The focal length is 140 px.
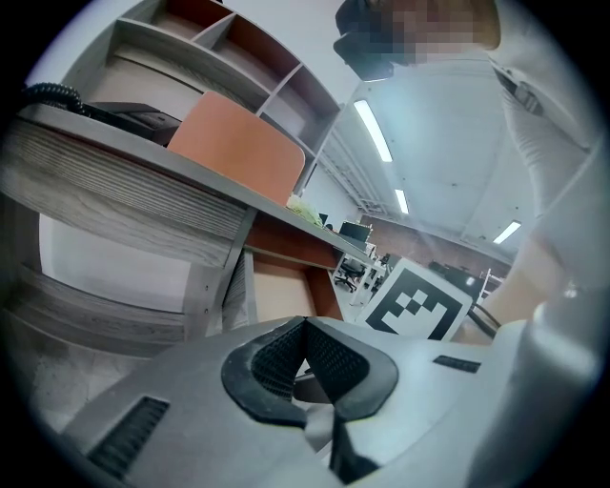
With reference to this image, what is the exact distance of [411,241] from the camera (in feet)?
13.108

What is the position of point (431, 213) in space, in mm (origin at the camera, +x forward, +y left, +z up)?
(3189, -3633, 883)

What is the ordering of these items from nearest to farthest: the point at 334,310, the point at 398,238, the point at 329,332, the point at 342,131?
the point at 329,332 → the point at 334,310 → the point at 342,131 → the point at 398,238

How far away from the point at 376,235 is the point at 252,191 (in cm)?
541.0

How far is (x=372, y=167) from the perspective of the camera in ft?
9.500

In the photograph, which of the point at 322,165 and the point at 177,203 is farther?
the point at 322,165

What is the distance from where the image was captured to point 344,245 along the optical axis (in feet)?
0.693

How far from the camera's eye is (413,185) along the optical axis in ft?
8.872

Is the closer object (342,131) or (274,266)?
(274,266)

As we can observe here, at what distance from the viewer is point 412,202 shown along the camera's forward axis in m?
3.355

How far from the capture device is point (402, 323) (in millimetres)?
82

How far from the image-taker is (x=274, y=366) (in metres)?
0.069

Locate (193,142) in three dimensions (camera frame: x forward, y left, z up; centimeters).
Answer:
(9.8, 10.2, 9.5)

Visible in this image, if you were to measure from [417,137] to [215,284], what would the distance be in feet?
9.615

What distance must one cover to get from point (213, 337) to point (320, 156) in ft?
12.953

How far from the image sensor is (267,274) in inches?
9.91

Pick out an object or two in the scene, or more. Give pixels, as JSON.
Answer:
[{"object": "grey desk", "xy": [113, 180]}]

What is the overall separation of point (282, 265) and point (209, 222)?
18.2 cm
